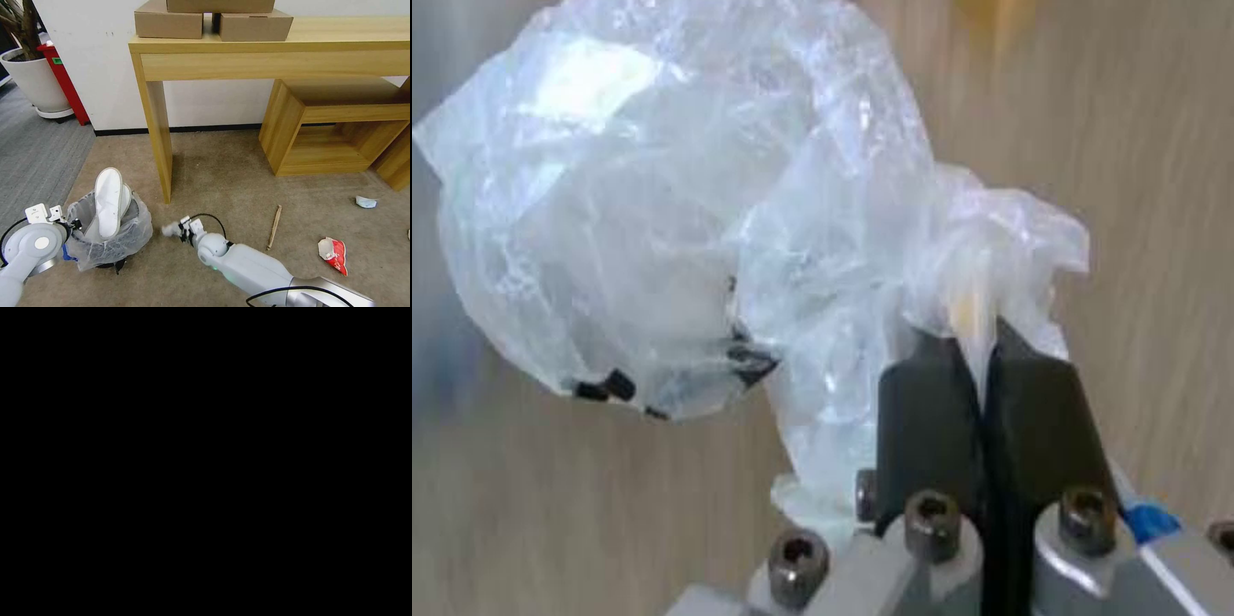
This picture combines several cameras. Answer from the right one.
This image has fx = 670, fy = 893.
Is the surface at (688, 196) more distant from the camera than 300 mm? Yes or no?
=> No
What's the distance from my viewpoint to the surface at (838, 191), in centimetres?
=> It's roughly 13.5 cm from the lens.
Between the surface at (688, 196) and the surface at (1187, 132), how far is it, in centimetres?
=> Approximately 25.9 cm.
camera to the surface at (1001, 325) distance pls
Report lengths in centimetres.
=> Roughly 12.9 cm.
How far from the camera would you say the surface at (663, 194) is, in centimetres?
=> About 14.5 cm.
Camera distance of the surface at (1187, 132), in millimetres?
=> The camera is 302 mm from the surface at (1187, 132).
